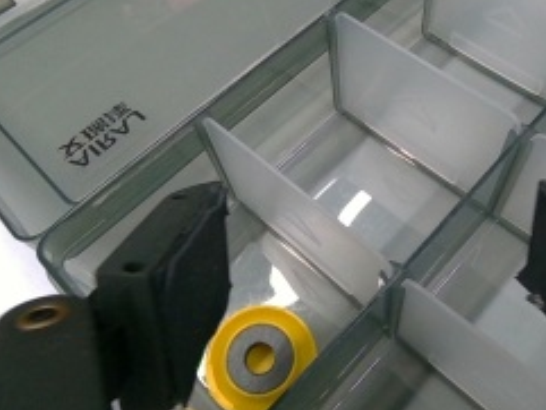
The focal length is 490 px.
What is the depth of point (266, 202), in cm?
13.5
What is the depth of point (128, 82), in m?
0.188
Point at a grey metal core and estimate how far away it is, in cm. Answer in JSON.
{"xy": [263, 334], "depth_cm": 12.8}
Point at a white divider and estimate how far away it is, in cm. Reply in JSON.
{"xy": [268, 193], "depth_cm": 12.7}
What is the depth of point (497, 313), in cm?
13.8
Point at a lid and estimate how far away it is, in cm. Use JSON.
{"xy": [80, 60], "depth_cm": 19.4}
